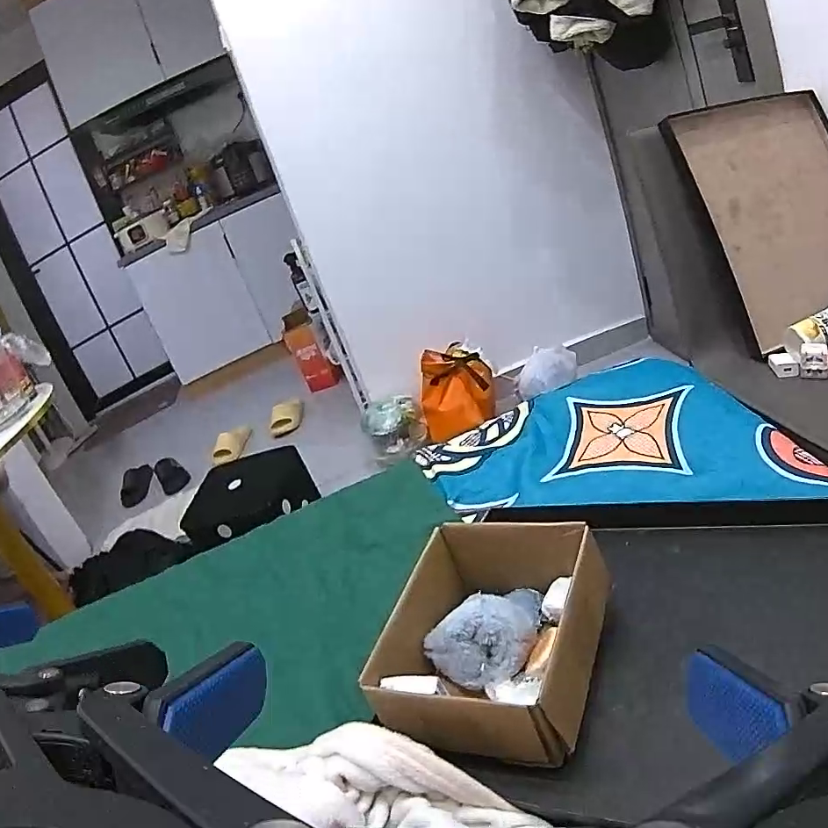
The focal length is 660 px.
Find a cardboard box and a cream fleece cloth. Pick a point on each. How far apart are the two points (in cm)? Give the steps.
Cardboard box: pixel (473, 724), depth ≈ 46.3 cm
Cream fleece cloth: pixel (368, 777), depth ≈ 43.6 cm
Difference in the image plane ≈ 8.3 cm
Depth difference = 46.3 - 43.6 = 2.7 cm
Straight-line distance = √(difference in the image plane² + depth difference²) = √(8.3² + 2.7²) = 8.7 cm
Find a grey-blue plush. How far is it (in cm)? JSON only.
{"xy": [482, 634], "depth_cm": 53.5}
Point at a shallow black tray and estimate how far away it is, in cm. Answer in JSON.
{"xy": [728, 588], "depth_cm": 57.4}
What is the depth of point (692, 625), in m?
0.559
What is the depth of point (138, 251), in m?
2.434
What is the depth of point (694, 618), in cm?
56.2
